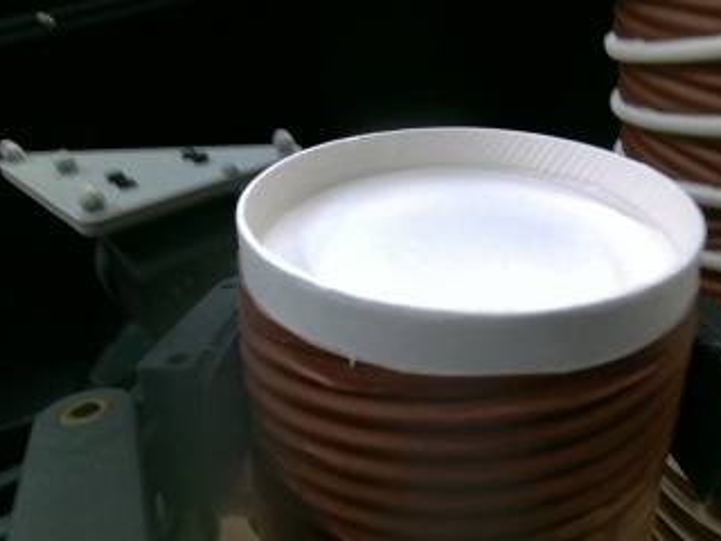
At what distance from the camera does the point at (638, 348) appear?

Approximately 58 millimeters.

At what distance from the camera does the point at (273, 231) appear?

Approximately 83 millimeters.

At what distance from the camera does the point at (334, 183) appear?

Approximately 96 millimeters.

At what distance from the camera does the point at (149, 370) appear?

Approximately 68 millimeters.

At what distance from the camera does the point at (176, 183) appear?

Approximately 138 millimeters.

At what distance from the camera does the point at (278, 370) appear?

Approximately 66 millimeters.

